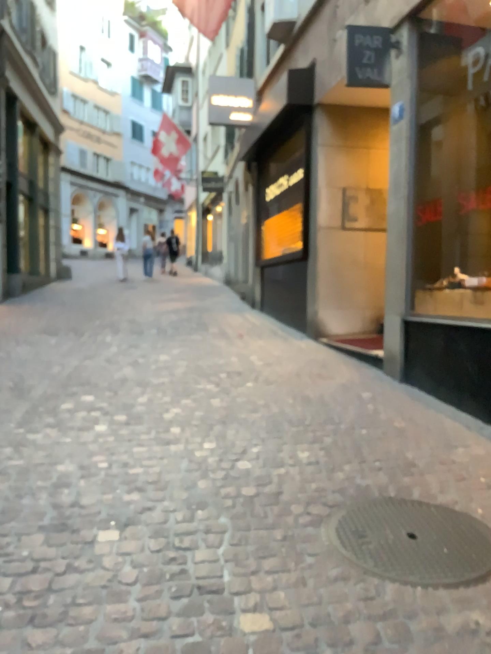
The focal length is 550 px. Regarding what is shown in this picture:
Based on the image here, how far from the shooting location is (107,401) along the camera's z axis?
13.7ft

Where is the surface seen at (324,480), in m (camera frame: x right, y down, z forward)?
(0.41, 0.82, 2.83)

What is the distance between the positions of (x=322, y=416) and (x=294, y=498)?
4.12 feet

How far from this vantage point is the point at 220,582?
198 centimetres

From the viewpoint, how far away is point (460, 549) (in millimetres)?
2205

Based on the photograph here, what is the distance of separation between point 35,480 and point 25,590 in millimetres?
946

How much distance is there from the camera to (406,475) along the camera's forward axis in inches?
114

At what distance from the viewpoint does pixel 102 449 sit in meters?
3.20

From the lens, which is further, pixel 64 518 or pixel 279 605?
pixel 64 518

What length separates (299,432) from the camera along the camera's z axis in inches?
139

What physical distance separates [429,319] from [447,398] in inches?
24.3

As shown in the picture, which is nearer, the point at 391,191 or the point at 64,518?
the point at 64,518

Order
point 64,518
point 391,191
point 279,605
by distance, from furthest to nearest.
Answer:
1. point 391,191
2. point 64,518
3. point 279,605

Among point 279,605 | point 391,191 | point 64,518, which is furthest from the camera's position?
point 391,191

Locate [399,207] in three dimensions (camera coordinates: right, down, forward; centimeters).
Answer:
(133, -98, 479)

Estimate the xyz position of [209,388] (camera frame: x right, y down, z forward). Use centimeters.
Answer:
(-28, 56, 455)

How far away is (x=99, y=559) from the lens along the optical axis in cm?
211

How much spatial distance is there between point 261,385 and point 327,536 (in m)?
2.37

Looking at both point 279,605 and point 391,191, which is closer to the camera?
point 279,605

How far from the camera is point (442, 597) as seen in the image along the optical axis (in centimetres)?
190

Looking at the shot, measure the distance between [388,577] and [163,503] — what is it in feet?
3.47

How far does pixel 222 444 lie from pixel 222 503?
2.44ft

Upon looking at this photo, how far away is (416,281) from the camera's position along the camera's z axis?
15.7ft
